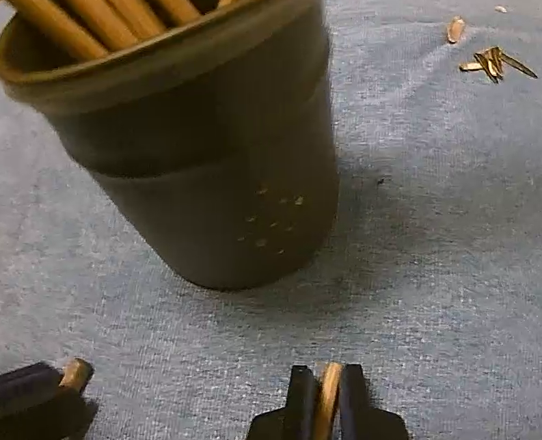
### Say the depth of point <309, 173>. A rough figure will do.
Around 11 cm.

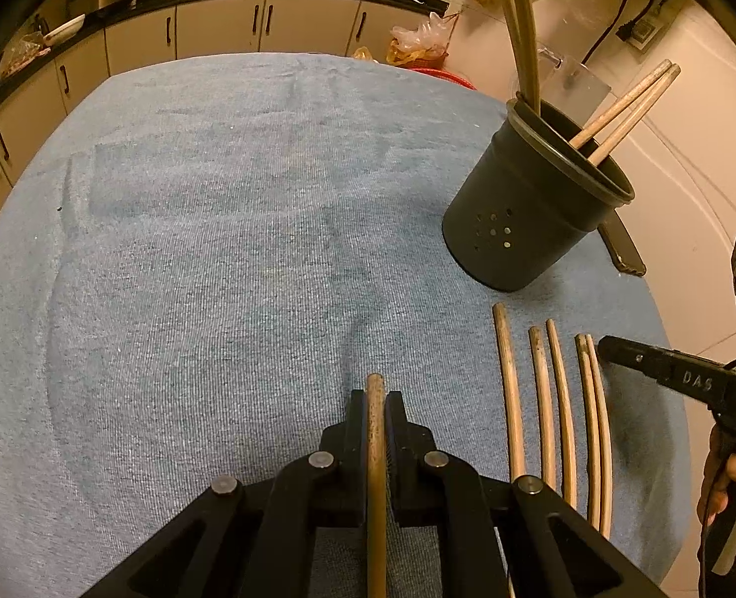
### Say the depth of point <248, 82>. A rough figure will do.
Around 24 cm.

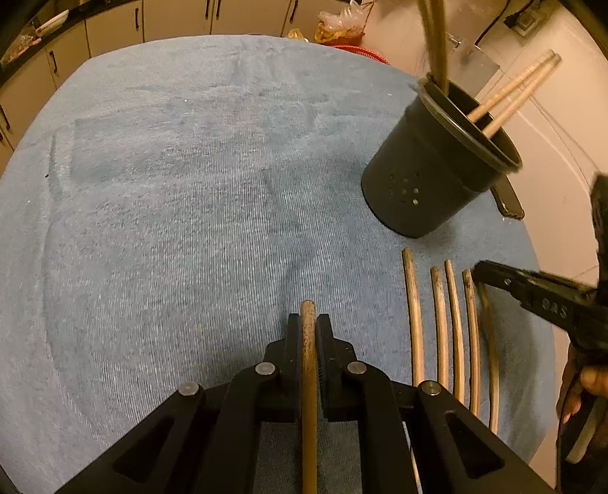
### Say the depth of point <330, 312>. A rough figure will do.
Around 13 cm.

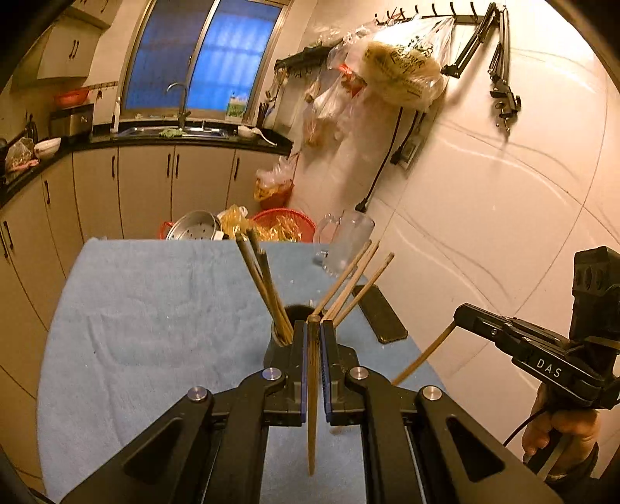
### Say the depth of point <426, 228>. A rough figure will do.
Around 56 cm.

